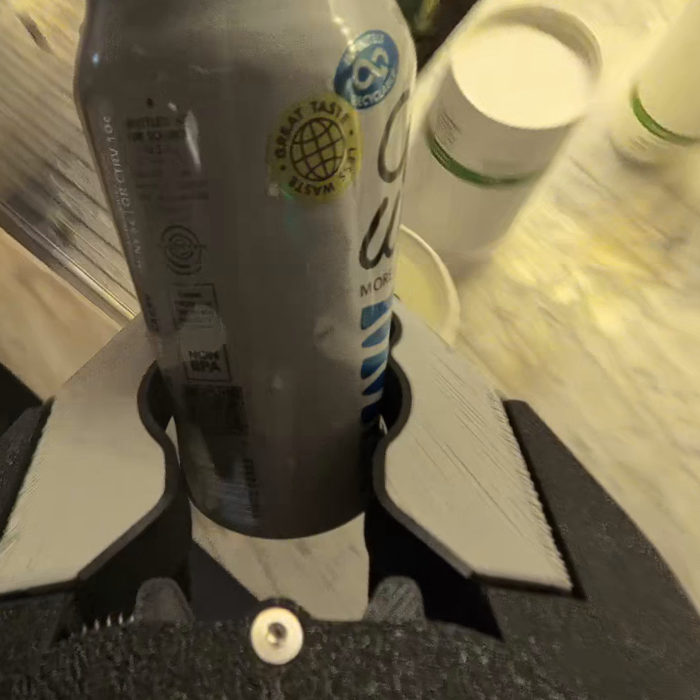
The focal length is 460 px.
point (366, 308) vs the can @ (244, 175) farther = point (366, 308)
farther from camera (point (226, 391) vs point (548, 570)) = point (226, 391)
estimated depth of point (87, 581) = 0.057 metres
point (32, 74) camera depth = 0.527 metres
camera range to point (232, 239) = 0.072 metres
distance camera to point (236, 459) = 0.098 metres
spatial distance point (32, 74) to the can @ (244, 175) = 0.692 metres
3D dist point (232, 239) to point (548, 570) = 0.067 metres
